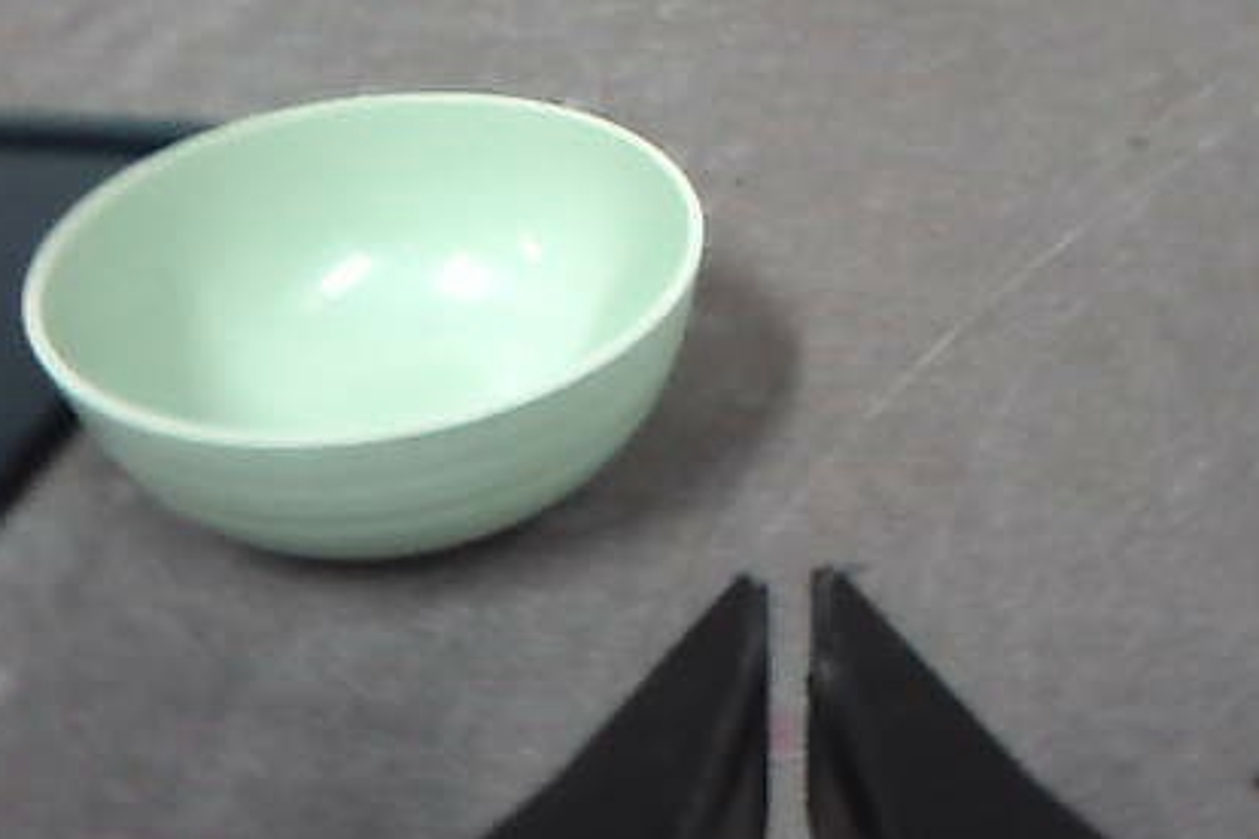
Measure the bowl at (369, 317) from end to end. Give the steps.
True size ≈ 12.4 cm
Opposite edges: (29, 344), (691, 312)
Apparent size = √((691 - 29)² + (344 - 312)²) = 663 px
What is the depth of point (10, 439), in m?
0.315
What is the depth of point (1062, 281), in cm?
38.1
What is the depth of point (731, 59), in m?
0.501
